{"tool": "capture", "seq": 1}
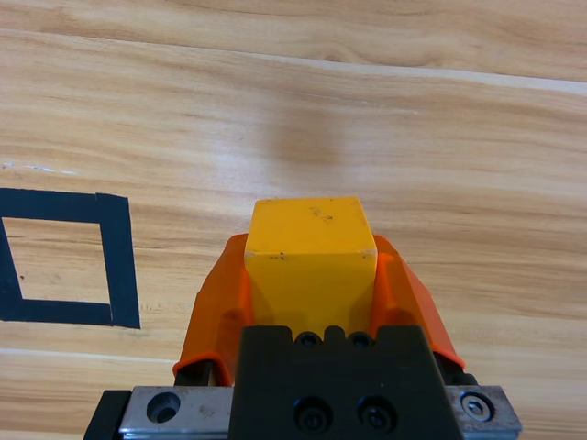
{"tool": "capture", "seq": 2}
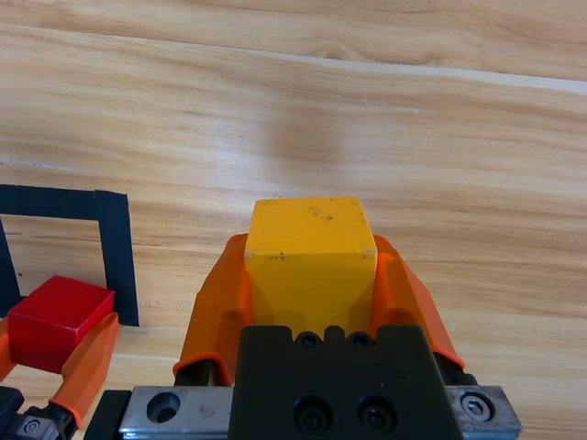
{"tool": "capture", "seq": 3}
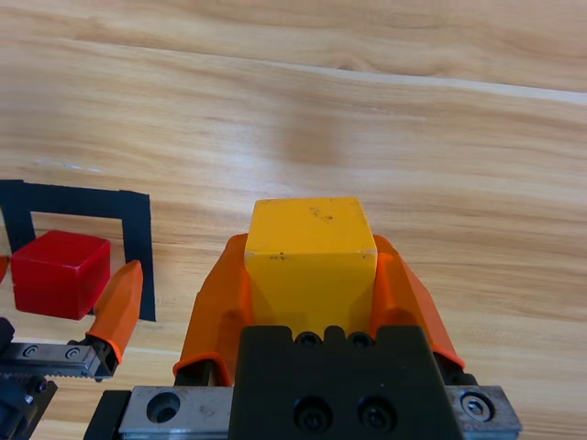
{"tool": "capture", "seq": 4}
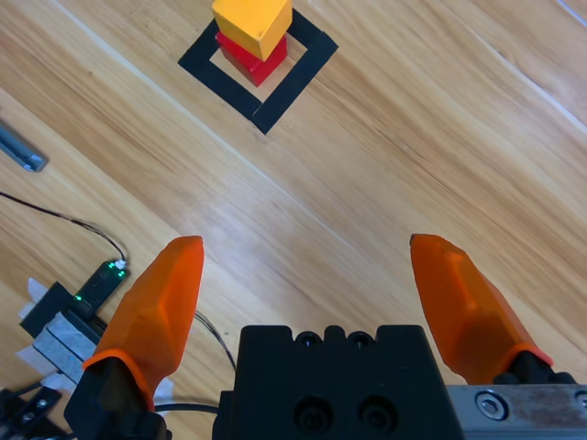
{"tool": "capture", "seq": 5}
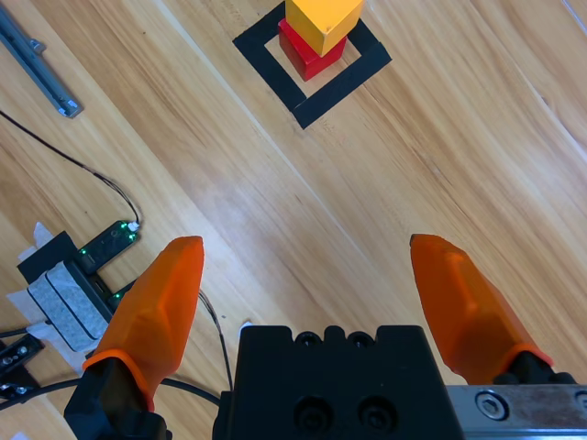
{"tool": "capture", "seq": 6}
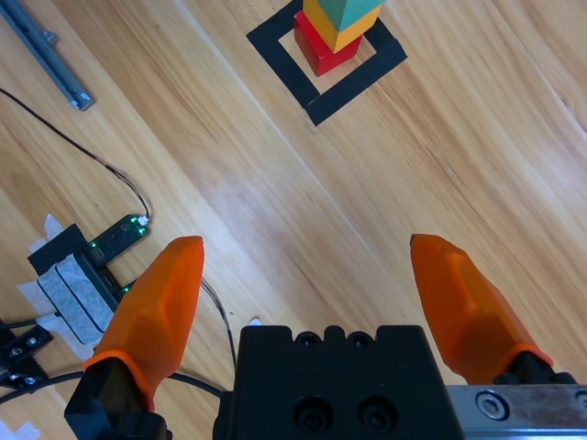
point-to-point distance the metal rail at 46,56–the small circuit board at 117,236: 0.165 m
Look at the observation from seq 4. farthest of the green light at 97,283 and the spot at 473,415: The green light at 97,283
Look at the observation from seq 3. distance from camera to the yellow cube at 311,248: 0.112 m
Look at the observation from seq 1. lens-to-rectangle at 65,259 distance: 0.239 m
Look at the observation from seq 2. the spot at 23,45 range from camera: 0.187 m
